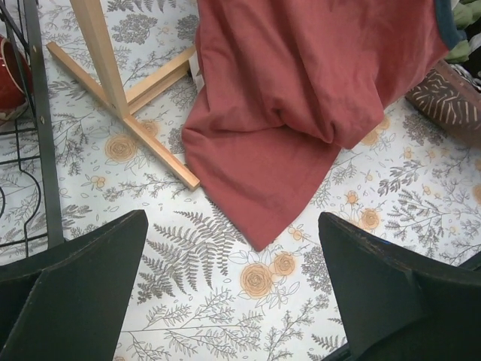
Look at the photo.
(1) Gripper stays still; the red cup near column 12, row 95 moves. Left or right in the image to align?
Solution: right
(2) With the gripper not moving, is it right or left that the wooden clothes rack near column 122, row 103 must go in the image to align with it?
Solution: right
